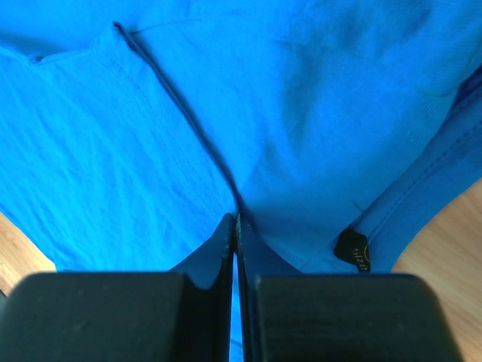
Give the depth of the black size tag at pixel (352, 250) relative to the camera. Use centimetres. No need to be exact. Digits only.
12
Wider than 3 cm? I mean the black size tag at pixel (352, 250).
no
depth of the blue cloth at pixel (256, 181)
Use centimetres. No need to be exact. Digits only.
13
